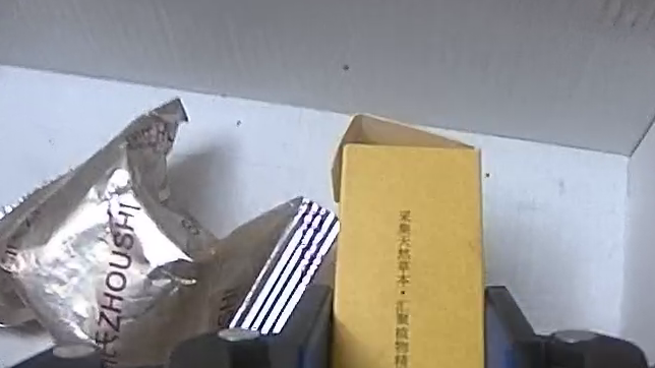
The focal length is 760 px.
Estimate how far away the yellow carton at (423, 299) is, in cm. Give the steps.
Physical span ≈ 2.7 cm
Edges: (334, 297), (485, 301)
Span in pixels = sqrt((485 - 334)^2 + (301 - 297)^2) = 151 px
Depth = focal length * physical span / span in pixels = 760 * 2.7 / 151 = 13.6 cm
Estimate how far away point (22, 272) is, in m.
0.18
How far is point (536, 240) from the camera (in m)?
0.23
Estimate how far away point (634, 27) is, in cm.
19.0
